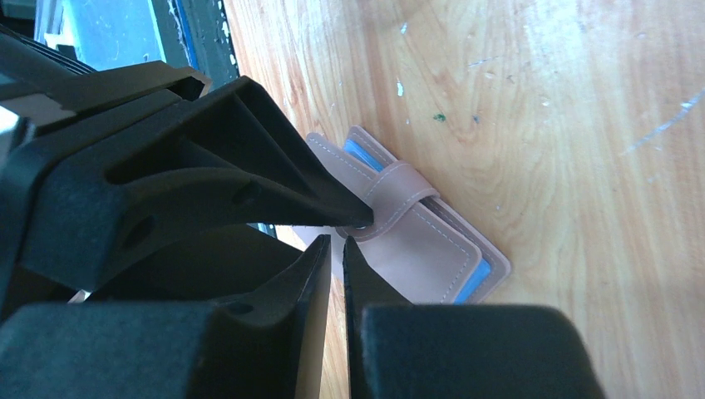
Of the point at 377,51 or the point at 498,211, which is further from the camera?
the point at 377,51

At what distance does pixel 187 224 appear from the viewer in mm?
83

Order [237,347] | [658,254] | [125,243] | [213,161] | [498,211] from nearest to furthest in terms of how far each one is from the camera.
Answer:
[237,347]
[125,243]
[213,161]
[658,254]
[498,211]

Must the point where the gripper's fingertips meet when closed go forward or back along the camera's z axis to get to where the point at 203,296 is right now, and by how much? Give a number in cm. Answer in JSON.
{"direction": "back", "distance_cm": 2.5}

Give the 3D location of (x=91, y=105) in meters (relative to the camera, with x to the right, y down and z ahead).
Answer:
(-0.056, -0.020, 0.076)

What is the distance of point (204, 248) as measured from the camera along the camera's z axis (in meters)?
0.139

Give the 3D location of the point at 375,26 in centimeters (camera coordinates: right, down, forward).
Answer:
(1.3, -8.3, 17.1)

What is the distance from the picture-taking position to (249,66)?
254 mm

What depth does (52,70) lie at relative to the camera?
0.087 metres

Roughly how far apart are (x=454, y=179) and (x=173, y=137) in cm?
11.5

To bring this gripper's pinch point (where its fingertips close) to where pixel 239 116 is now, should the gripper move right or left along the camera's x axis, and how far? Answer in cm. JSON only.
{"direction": "left", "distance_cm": 3.2}

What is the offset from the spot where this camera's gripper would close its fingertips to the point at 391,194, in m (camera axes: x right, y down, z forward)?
(0.024, -0.021, 0.010)

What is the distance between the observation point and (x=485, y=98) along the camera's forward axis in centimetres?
14.1

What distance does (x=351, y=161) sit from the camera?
17.2 centimetres

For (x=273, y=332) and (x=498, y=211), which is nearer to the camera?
(x=273, y=332)

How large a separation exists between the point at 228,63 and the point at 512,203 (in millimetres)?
232

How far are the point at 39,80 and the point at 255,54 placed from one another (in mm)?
186

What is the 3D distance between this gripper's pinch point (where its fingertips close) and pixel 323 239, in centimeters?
0.9

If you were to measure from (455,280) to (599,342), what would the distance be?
2.14 inches

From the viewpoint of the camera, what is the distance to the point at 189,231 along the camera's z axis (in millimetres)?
86

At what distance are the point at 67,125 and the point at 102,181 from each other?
19 millimetres

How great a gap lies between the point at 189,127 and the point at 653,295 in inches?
5.96

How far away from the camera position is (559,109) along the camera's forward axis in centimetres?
12.4

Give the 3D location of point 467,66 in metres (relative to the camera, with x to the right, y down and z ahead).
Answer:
(0.048, -0.053, 0.144)

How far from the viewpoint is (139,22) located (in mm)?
380

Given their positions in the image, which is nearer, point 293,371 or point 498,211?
point 293,371

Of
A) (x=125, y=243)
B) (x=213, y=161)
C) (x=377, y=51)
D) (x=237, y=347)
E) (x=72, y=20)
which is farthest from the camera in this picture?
(x=72, y=20)
